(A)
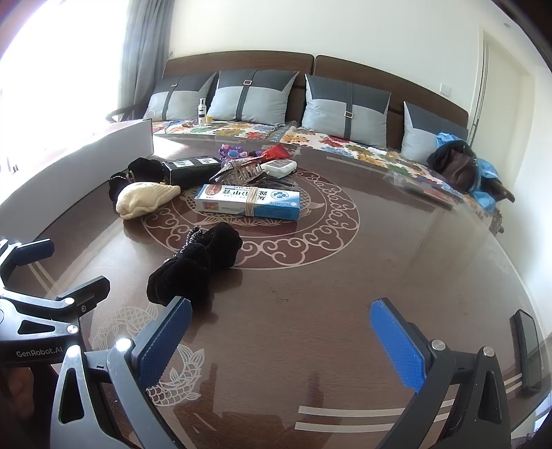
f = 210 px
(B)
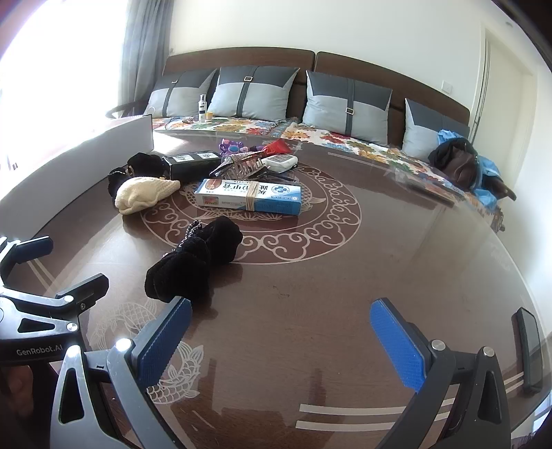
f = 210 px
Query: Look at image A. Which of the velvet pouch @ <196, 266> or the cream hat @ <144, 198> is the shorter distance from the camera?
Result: velvet pouch
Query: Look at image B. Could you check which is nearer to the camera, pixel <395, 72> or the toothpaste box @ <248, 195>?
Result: toothpaste box @ <248, 195>
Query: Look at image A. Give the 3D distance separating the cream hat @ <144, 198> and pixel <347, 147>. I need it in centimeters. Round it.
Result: 104
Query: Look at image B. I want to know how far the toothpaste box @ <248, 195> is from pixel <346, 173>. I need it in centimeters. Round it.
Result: 27
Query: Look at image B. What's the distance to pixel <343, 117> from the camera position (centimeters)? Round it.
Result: 111
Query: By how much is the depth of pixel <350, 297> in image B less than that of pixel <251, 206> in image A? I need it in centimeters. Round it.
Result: 8
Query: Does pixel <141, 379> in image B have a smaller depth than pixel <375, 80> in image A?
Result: Yes.
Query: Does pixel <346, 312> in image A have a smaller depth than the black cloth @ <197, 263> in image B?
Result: No.
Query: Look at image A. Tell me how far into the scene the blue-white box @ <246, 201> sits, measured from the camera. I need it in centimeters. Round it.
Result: 27
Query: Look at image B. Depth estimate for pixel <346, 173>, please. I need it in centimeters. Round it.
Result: 44
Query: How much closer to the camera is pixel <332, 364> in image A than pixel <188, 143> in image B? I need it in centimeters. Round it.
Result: 37
